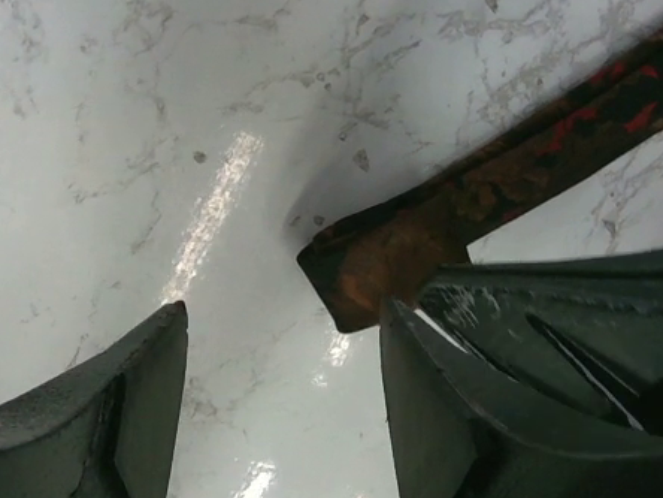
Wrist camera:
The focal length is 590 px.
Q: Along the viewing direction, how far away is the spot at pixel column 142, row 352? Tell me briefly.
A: Along the camera's viewing axis, the spot at pixel column 142, row 352 is 10.5 centimeters out.
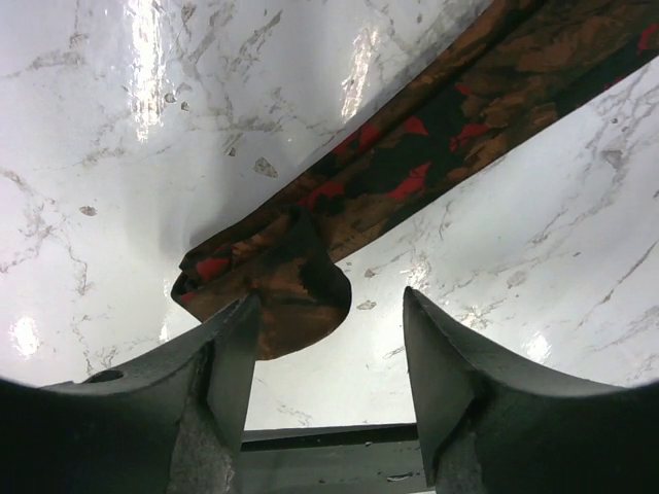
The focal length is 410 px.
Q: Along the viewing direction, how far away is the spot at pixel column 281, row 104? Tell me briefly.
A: Along the camera's viewing axis, the spot at pixel column 281, row 104 is 15.1 centimeters out.
